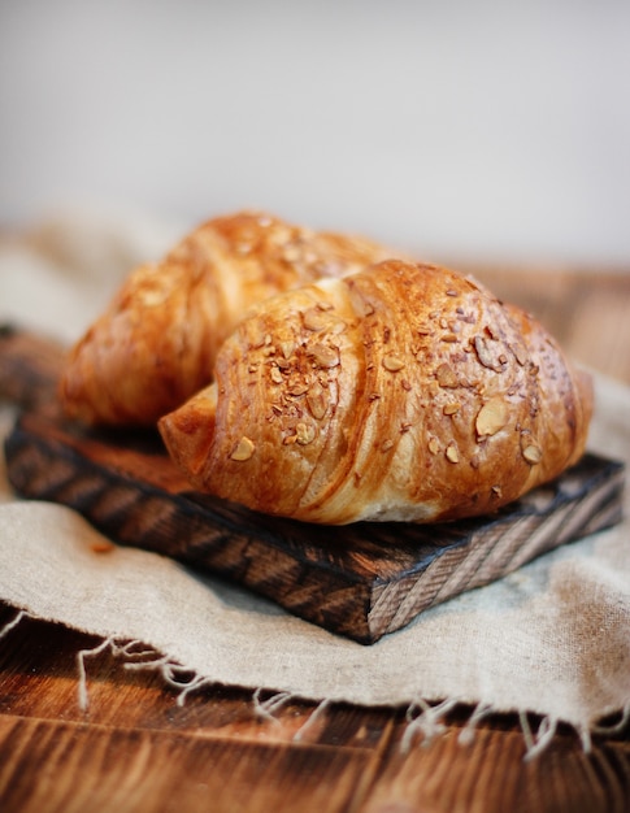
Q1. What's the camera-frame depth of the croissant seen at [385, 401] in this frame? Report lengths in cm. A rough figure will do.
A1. 43 centimetres

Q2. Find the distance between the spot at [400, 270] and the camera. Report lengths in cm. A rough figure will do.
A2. 46 centimetres

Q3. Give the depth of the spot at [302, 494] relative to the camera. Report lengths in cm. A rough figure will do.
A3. 44 centimetres

